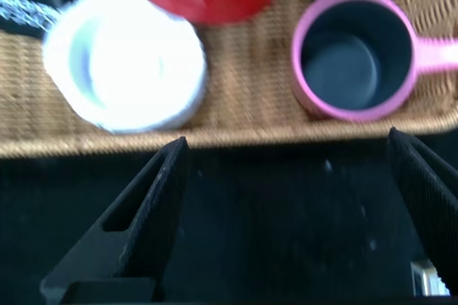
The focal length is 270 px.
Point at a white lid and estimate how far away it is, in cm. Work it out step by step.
Location: (124, 53)
Edges: (45, 66), (205, 66)
Apparent size = 205 − 45 = 160 px
Real size ≈ 10.1 cm
Depth = focal length × real size / apparent size = 270 × 10.1 / 160 = 17.0 cm
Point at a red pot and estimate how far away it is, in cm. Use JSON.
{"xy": [213, 12], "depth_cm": 18.3}
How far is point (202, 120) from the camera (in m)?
0.232
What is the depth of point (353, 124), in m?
0.188
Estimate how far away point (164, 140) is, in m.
0.169
